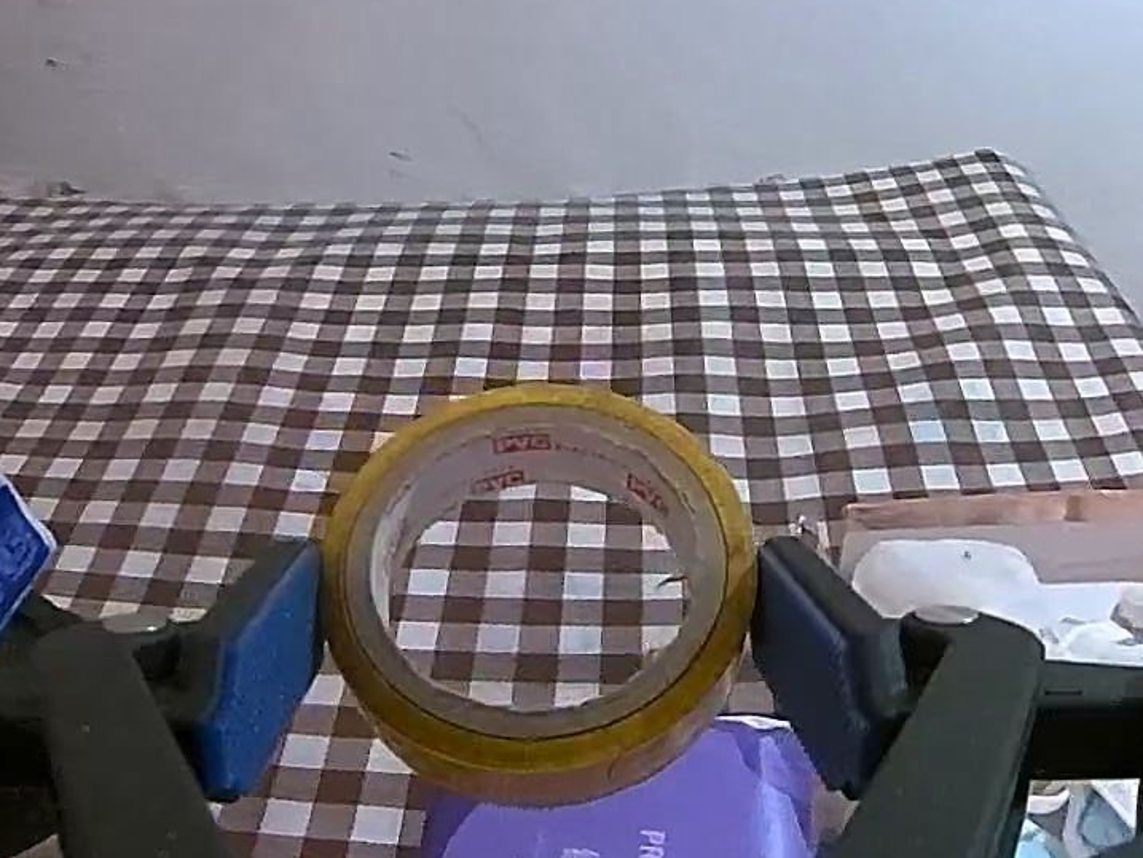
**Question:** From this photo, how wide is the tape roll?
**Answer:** Around 1.8 in

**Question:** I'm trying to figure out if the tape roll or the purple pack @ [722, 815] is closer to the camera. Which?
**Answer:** The tape roll

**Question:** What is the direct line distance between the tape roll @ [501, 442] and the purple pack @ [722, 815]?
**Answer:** Around 6.7 in

